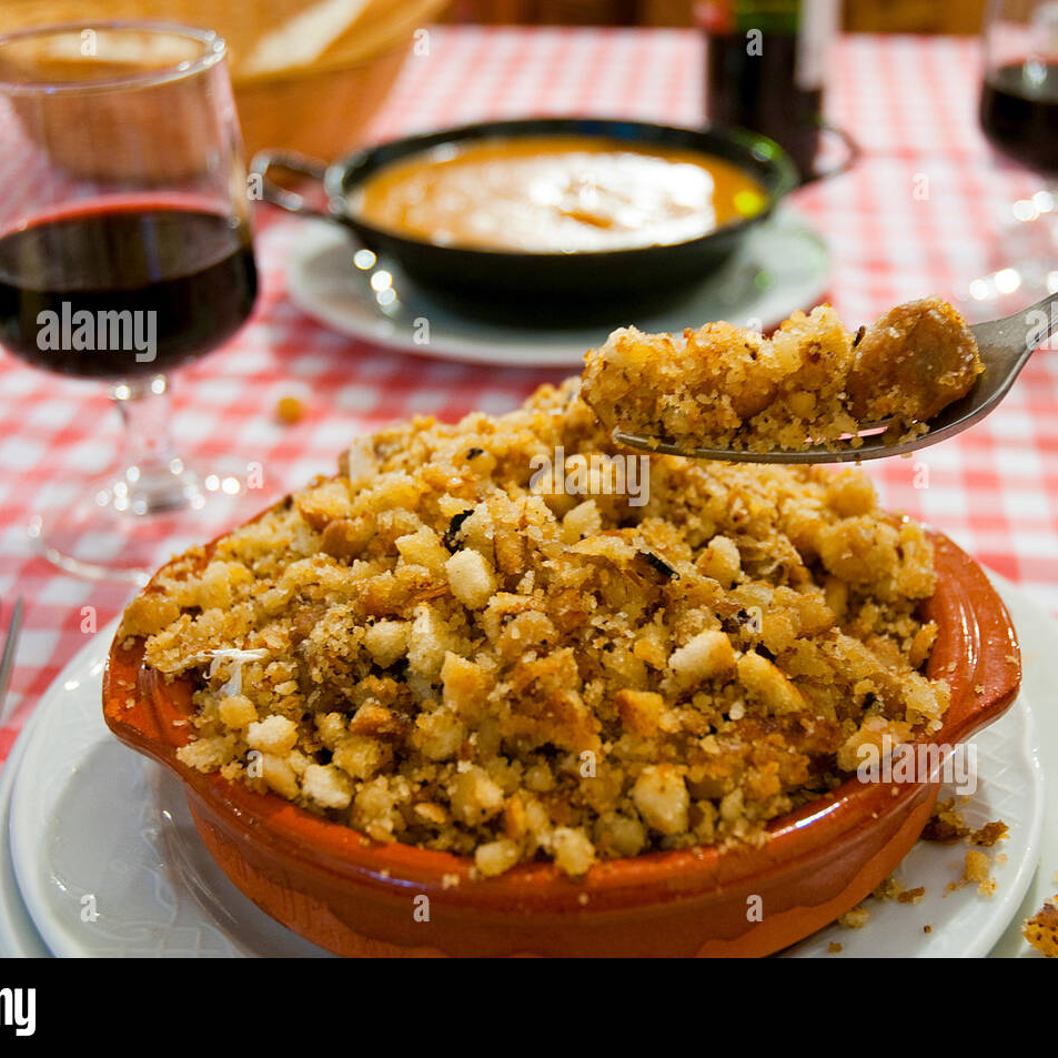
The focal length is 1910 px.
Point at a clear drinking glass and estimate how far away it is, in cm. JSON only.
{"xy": [112, 251], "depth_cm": 46.4}
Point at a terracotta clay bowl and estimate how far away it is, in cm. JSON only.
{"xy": [616, 893], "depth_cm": 32.2}
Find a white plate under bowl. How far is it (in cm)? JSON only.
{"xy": [200, 912], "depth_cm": 35.2}
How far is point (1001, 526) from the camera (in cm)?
47.9
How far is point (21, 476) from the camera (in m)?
0.509
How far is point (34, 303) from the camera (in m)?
0.457
